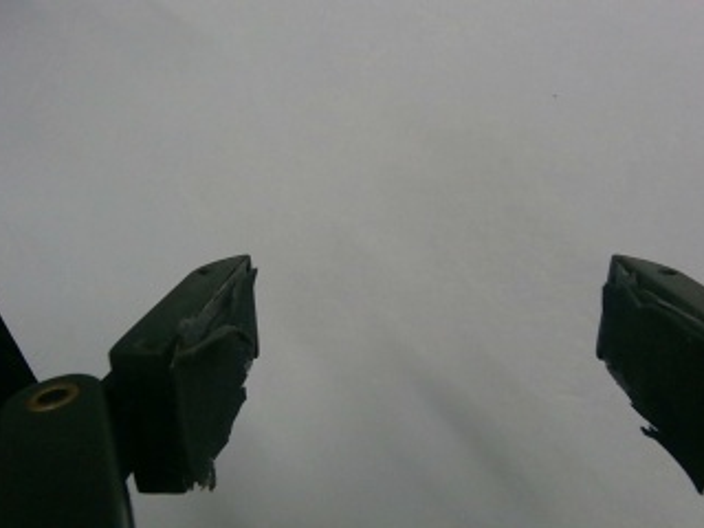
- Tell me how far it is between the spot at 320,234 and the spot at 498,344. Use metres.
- 0.081 m
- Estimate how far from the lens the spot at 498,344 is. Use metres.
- 0.166 m
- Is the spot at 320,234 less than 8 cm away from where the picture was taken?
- No
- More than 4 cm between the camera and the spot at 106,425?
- Yes
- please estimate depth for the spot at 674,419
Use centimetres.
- 7.3 cm
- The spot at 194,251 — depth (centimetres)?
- 19.6 cm
